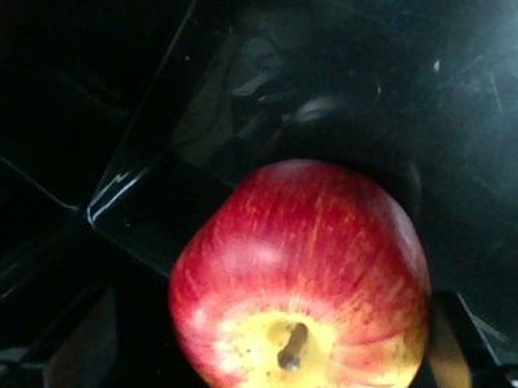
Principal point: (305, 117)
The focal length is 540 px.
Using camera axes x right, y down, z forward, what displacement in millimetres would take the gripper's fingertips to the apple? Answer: (9, -20, -37)
